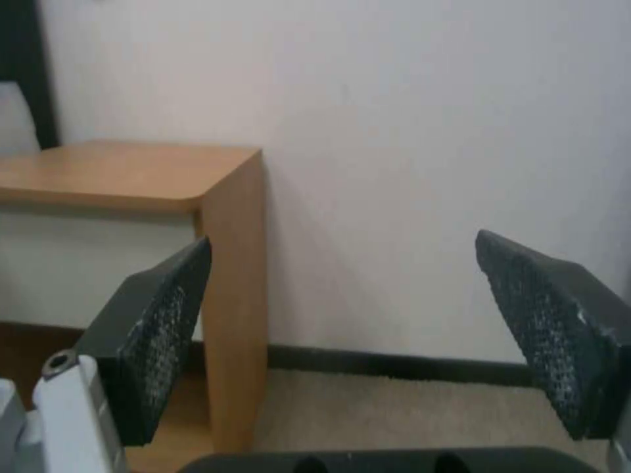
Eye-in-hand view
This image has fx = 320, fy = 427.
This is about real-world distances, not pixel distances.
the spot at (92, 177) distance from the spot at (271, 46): 36.6 cm
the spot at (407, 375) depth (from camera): 86.1 cm
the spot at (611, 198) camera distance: 66.4 cm
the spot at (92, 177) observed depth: 46.3 cm
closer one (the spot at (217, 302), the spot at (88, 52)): the spot at (217, 302)
